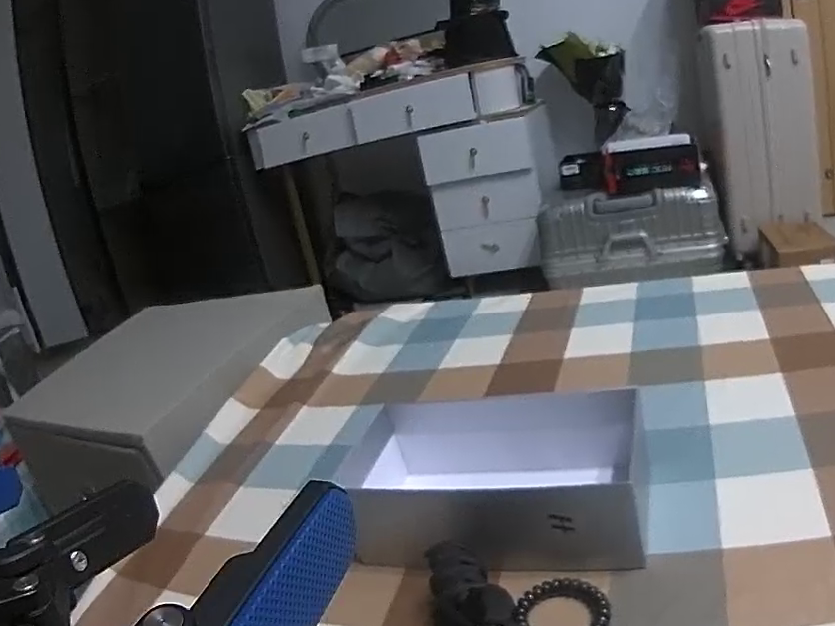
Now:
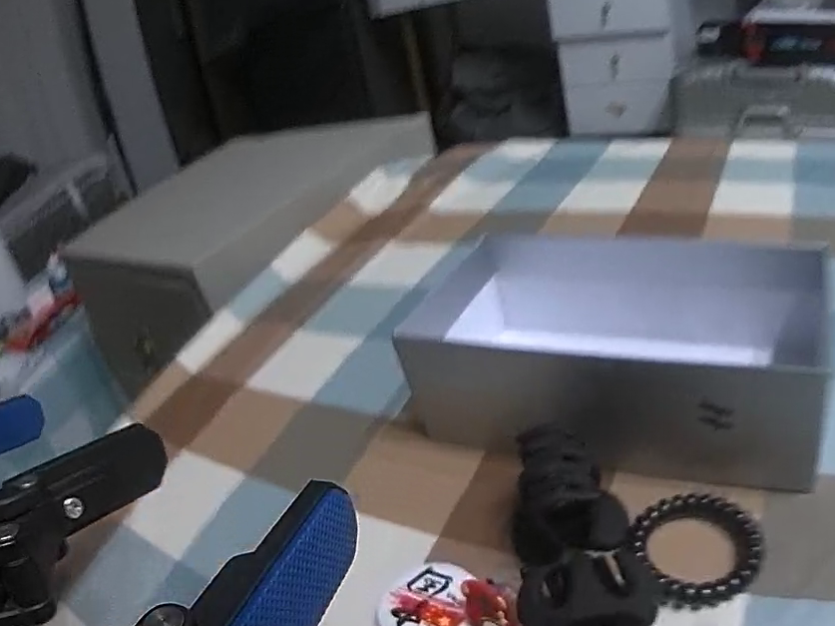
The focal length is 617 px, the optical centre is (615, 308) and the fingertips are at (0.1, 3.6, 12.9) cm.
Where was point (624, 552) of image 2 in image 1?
[511, 624]
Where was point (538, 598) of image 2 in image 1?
out of view
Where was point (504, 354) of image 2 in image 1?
[410, 495]
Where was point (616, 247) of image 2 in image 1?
[485, 404]
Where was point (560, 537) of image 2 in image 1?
[465, 619]
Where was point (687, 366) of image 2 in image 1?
[546, 490]
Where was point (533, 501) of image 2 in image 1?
[442, 594]
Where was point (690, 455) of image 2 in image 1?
[551, 553]
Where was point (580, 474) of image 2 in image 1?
[473, 573]
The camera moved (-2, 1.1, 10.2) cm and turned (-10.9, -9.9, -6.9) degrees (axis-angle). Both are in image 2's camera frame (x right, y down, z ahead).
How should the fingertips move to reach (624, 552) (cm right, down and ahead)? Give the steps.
Match in image 1: (511, 624)
Lens distortion: too large to triangulate
Estimated depth ≈ 19.8 cm
Right of the camera ≈ 0.3 cm
Down from the camera ≈ 8.3 cm
From the fingertips = (right, down, depth) - fingertips = (0.3, 8.3, 19.8) - (0.1, 3.6, 12.9) = (0.2, 4.7, 6.9) cm
Would closing now pinch that exact spot? no
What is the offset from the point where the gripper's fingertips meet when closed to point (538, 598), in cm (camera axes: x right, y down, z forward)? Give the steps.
Match in image 1: out of view, so can't triangulate
Estimated depth ≈ 18.4 cm
Right of the camera ≈ -2.5 cm
Down from the camera ≈ 9.4 cm
From the fingertips = (right, down, depth) - fingertips = (-2.5, 9.4, 18.4) - (0.1, 3.6, 12.9) = (-2.6, 5.8, 5.5) cm
Would closing now pinch that exact spot? no
